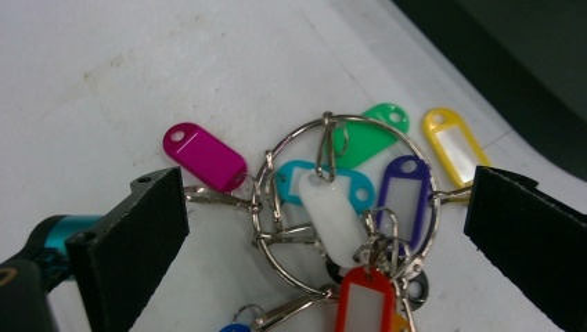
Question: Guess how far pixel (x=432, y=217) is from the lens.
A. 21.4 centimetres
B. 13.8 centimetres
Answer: B.

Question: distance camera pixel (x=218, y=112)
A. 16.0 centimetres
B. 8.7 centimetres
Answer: A.

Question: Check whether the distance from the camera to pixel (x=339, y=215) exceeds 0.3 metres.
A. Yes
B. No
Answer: B.

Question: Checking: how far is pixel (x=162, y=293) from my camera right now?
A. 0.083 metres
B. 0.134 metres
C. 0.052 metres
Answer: B.

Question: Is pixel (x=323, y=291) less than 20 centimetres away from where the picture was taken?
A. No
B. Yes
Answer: B.

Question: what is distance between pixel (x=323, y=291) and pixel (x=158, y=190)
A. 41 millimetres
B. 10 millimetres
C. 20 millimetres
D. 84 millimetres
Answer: D.

